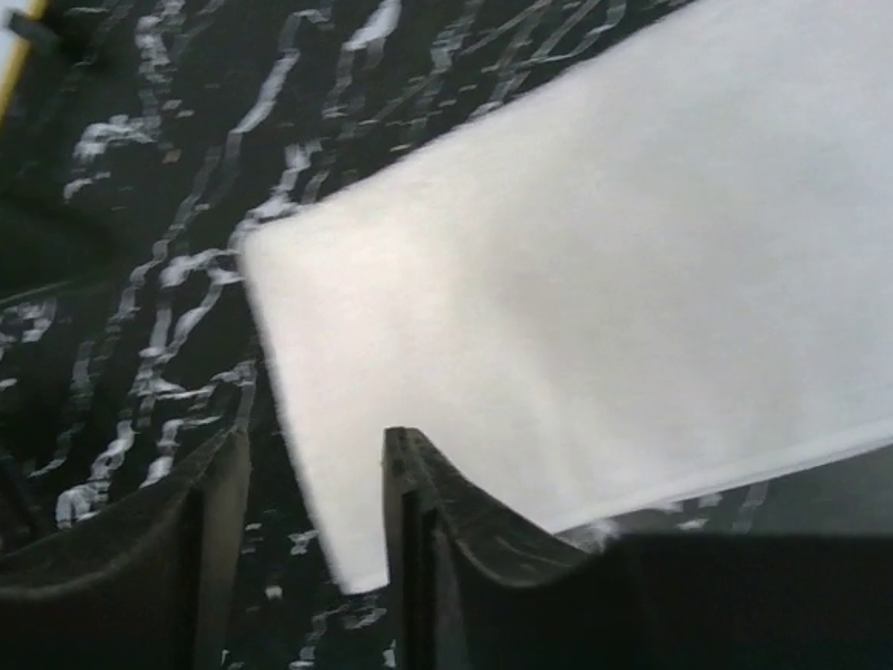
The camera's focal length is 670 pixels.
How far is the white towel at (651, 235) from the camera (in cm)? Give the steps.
Actual span ≈ 16.7 cm
Edge pixels: (602, 56), (720, 488)
Span in the image = √((720 - 602)² + (488 - 56)²) = 448 px
Depth = focal length · actual span / span in the image = 670 · 16.7 / 448 = 25.0 cm
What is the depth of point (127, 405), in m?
0.392
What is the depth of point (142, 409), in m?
0.386
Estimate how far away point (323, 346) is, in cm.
32.1
